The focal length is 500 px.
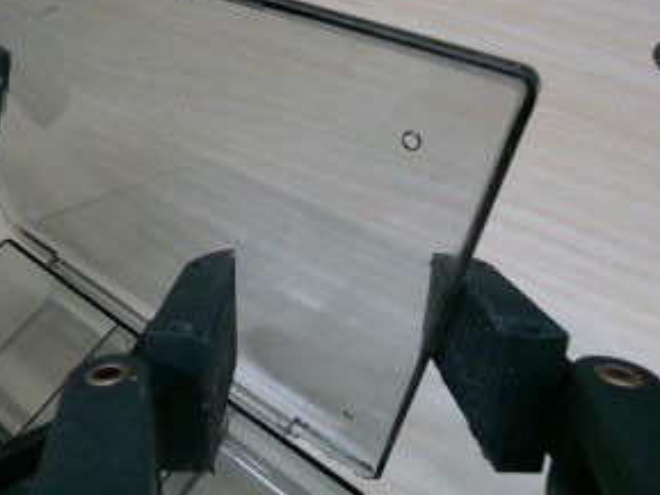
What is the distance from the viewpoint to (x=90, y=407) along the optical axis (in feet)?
0.195

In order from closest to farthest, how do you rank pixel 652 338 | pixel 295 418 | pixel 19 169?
pixel 295 418 → pixel 19 169 → pixel 652 338

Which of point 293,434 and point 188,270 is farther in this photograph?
point 293,434

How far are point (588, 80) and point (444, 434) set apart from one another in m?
0.222

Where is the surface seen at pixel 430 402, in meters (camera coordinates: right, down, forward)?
(0.040, 0.063, 0.202)

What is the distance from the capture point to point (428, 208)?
78 millimetres

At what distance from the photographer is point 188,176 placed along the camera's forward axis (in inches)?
4.28

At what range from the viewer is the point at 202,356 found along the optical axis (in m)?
0.072

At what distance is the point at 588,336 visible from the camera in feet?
0.700

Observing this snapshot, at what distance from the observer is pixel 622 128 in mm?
275

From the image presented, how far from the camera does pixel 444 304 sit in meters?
0.088

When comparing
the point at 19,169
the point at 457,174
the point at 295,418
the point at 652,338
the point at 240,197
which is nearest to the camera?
the point at 457,174

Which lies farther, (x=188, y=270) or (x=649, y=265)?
(x=649, y=265)

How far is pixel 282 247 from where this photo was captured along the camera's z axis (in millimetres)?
102

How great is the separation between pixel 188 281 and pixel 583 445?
0.212 feet

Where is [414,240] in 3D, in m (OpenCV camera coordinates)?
(0.014, -0.001, 0.083)

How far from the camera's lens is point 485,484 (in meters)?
0.185

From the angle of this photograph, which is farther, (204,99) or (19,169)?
(19,169)

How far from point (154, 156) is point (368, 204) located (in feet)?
0.189

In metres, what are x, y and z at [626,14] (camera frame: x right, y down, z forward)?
(0.185, -0.146, 0.327)

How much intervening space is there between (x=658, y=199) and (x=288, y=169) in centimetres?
23.0

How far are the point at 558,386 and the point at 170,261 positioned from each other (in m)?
0.119

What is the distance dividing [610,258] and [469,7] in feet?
0.663
